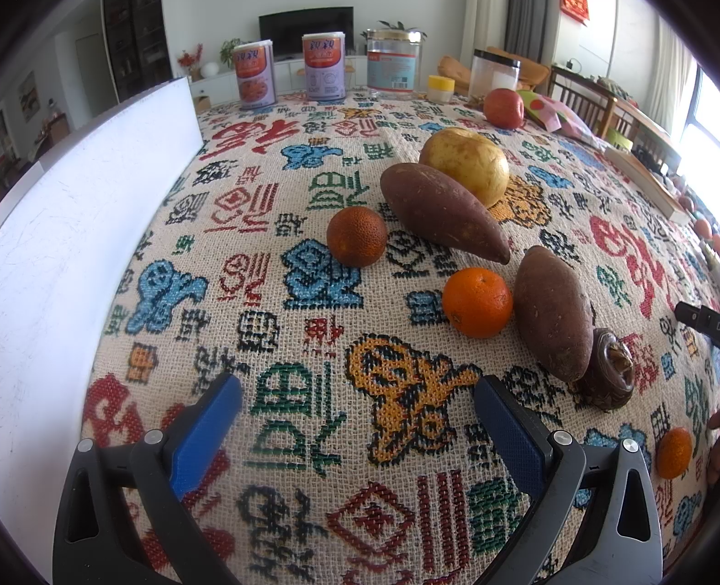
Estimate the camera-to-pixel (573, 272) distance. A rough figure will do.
Somewhere near 11cm.
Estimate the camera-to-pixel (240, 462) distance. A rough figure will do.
Somewhere near 9cm.
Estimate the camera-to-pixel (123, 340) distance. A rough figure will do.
Somewhere near 12cm.
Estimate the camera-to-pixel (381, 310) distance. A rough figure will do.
Somewhere near 14cm.
